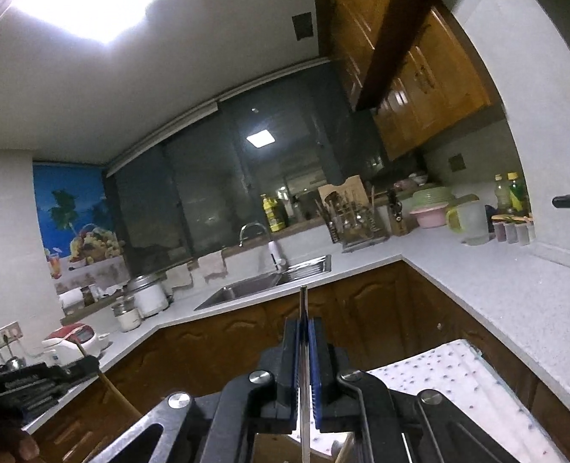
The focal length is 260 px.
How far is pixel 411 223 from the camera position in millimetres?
1508

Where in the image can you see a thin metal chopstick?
[304, 391]

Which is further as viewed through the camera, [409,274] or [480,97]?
[409,274]

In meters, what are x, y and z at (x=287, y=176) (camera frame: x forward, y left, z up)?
(1.901, -0.018, 0.402)

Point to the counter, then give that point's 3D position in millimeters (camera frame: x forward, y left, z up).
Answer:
(507, 280), at (475, -562, -109)

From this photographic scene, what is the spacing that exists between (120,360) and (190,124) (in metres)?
1.805

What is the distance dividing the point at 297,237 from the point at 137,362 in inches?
49.68

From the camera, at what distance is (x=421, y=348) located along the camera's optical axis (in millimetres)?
1112

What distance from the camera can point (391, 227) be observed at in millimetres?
1554

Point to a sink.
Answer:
(269,284)

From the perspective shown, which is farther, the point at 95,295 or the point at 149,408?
the point at 95,295

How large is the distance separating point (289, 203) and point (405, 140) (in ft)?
2.896

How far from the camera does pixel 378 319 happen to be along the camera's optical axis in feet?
3.836

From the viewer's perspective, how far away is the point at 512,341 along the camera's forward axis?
11.56 inches

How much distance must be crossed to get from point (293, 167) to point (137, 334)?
5.047ft

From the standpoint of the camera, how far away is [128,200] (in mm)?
2173

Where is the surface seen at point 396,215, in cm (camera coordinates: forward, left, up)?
(144.5, -65.3, 10.6)

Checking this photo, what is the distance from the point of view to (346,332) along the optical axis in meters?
1.201

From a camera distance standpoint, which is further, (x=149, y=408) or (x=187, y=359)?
(x=187, y=359)

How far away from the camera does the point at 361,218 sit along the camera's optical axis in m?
1.477
